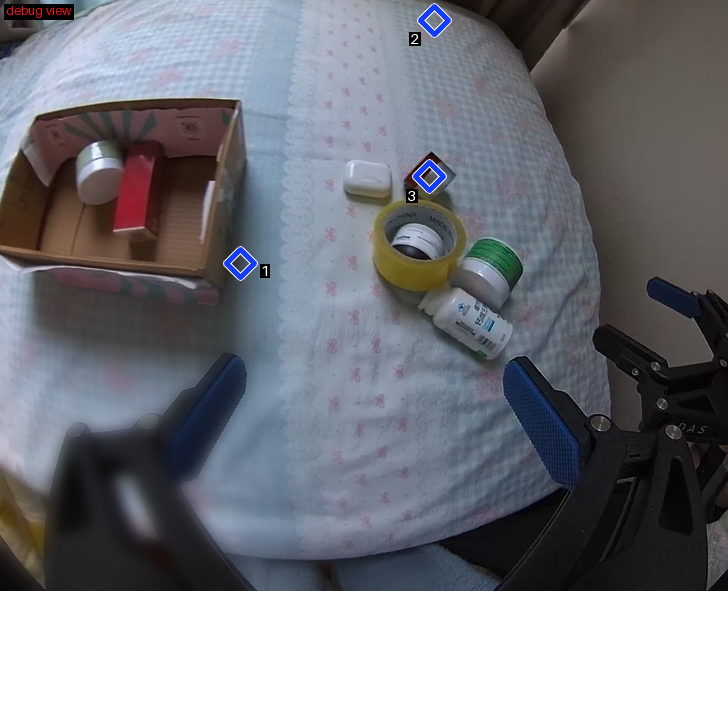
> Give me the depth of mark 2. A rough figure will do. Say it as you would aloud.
Forty-three centimetres
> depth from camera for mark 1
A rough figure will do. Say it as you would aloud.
Thirty-one centimetres
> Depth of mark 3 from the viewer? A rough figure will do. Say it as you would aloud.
Thirty-two centimetres
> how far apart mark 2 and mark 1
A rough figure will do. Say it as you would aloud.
Sixty-one centimetres
